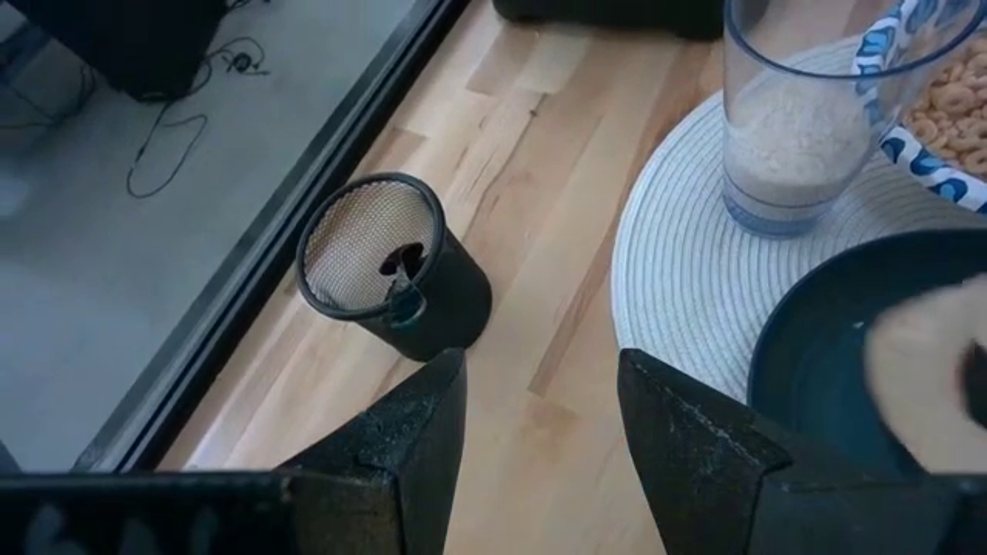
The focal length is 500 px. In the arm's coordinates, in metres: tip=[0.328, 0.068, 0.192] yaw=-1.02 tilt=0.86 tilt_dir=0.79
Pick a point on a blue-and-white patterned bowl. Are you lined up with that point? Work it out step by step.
Blue-and-white patterned bowl: at (958, 185)
Going straight down, the gripper lands at: (612, 473)
Gap right in the image ≈ 0.188 m
Gap up in the image ≈ 0.122 m
Image right, in the arm's axes = (cos(yaw), sin(yaw)) = (cos(-1.02), sin(-1.02)) = (0.523, -0.852)
Image up, in the arm's axes = (-sin(yaw), cos(yaw)) = (0.852, 0.523)
Move = gap right * image right + gap up * image up = 0.188 * (0.523, -0.852) + 0.122 * (0.852, 0.523) = (0.202, -0.096) m
Target = tip + move = (0.328, 0.068) + (0.202, -0.096) = (0.530, -0.028) m
Length of the move = sqrt(0.202^2 + (-0.096)^2) = 0.224 m
Lined up (within 0.02 m)? 0.224 >= 0.02, so no
